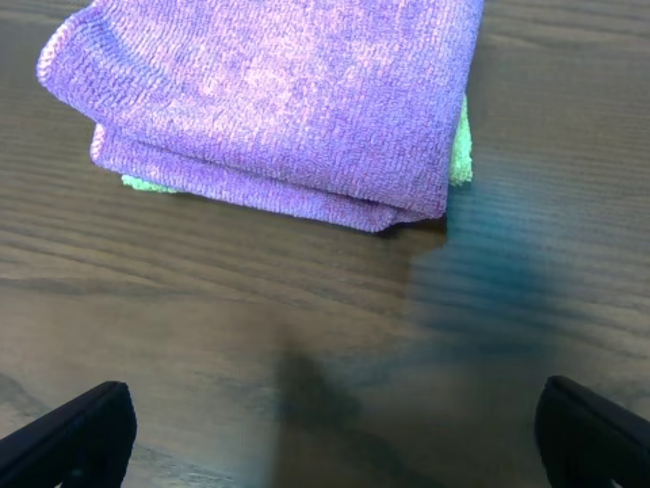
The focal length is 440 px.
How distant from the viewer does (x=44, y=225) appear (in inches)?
9.05

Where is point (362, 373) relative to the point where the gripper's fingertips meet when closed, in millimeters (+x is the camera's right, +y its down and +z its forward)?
(16, 19, 83)

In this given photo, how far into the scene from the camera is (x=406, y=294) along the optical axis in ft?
0.632

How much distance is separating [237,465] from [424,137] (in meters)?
0.139

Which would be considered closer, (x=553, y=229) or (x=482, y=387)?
(x=482, y=387)

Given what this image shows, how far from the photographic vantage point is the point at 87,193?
0.237 m

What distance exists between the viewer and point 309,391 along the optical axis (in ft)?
0.581

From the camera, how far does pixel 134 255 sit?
0.708 feet

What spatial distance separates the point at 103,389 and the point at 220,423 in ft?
0.310

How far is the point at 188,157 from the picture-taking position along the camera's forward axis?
0.566ft

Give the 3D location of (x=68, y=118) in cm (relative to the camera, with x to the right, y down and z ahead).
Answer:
(-15.6, -7.6, 26.7)

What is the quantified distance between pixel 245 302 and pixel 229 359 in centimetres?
2.6

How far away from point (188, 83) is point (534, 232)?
0.161 meters

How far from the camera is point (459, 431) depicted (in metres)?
0.165

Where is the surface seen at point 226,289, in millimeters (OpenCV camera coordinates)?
(-45, 21, 202)

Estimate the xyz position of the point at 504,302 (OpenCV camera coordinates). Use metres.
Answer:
(0.076, 0.025, 0.186)

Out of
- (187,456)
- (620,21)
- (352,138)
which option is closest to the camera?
(352,138)

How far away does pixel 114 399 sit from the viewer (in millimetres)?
92

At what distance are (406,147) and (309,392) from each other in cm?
10.3

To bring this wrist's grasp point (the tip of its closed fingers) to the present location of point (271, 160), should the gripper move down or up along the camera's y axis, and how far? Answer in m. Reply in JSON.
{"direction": "up", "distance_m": 0.063}

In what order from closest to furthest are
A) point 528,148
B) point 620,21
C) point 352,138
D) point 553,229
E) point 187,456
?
1. point 352,138
2. point 187,456
3. point 553,229
4. point 528,148
5. point 620,21

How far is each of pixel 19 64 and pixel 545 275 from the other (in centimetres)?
34.9

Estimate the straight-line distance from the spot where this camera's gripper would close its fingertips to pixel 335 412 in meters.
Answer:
0.084

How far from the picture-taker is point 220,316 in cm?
19.6

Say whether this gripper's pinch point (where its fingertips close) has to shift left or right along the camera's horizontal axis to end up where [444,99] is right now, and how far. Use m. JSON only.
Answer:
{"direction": "right", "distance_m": 0.042}

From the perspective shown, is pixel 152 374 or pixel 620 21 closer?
pixel 152 374
